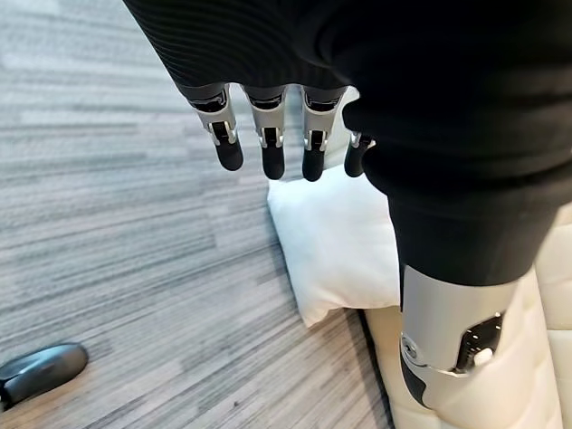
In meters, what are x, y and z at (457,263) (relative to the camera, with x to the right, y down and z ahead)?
(0.030, 0.009, 0.049)

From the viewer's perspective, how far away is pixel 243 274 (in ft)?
2.21

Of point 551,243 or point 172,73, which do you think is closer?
point 172,73

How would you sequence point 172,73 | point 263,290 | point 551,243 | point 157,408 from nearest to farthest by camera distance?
point 172,73
point 157,408
point 263,290
point 551,243

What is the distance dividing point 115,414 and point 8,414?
151mm

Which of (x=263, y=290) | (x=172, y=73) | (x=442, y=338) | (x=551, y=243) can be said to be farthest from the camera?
(x=551, y=243)

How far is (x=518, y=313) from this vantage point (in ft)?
2.10

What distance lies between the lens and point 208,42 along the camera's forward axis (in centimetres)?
8.1

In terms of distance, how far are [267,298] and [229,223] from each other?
0.692 feet

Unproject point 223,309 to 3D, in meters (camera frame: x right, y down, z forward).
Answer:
(-0.142, 0.217, 0.631)

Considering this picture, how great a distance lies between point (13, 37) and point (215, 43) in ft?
2.19

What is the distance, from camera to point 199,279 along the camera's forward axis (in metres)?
0.61

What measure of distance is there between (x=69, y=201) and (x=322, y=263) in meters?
0.51

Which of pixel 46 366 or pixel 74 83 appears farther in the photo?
pixel 74 83

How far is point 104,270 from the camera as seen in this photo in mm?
519

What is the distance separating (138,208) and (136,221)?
0.03 meters

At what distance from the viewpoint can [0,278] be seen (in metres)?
0.44

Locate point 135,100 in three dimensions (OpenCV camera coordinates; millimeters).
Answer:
(-308, -232, 601)

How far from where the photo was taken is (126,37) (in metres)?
0.61

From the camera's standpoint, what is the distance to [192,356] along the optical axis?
0.58 meters

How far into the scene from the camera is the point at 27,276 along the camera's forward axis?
1.501 ft

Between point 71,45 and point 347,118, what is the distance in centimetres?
70.5
